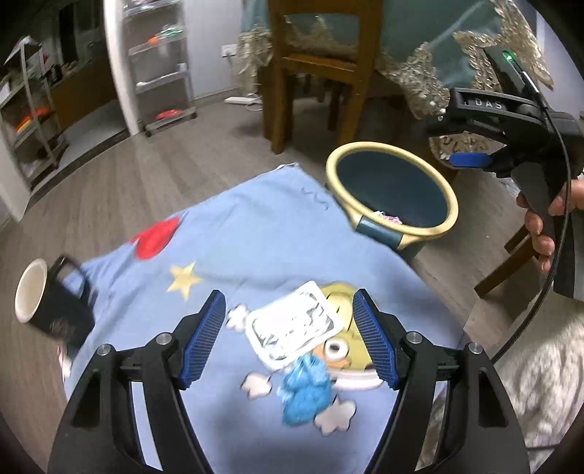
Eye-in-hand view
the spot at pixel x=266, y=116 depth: 86.0cm
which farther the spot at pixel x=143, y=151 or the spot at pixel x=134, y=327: The spot at pixel x=143, y=151
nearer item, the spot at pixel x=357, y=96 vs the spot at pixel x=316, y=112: The spot at pixel x=357, y=96
